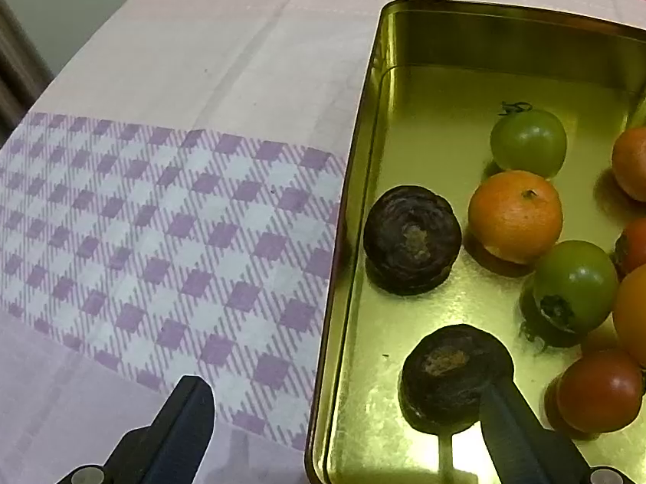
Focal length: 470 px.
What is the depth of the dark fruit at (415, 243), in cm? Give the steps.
Real span ≈ 3.8 cm
Opposite edges: (366, 220), (453, 261)
Span in the image = √((453 − 366)² + (261 − 220)²) = 96 px
Depth = focal length × real span / span in the image = 470 × 3.8 / 96 = 18.6 cm
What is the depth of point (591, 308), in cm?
15.8
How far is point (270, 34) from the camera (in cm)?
29.3
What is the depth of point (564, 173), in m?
0.217
